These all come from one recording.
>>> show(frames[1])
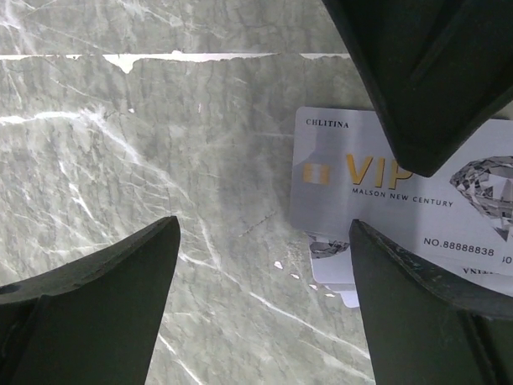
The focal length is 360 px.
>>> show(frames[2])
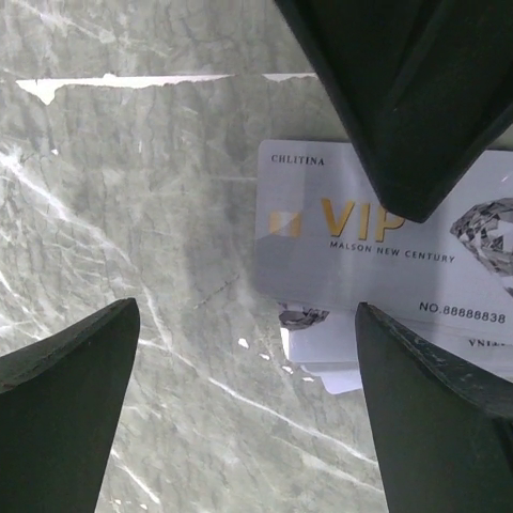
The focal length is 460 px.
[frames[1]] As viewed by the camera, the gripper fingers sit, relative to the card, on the left.
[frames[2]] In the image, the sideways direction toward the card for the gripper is right.
